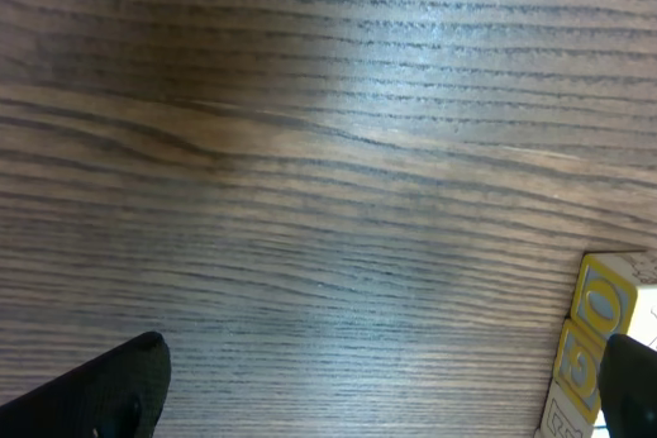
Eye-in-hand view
Where is the blocks located at (620, 314) left-right relative to the gripper fingers, and how far, in mm?
right 84
Would the blocks located at (620, 314) remain out ahead of the end effector after it moves 30 mm forward? True or false?
True.
